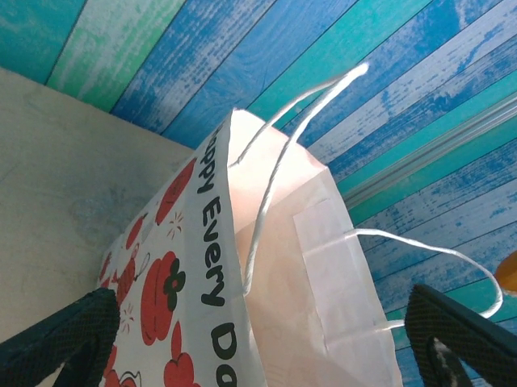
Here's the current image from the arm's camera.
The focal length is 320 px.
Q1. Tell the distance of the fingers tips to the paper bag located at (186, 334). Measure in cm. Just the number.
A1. 9.1

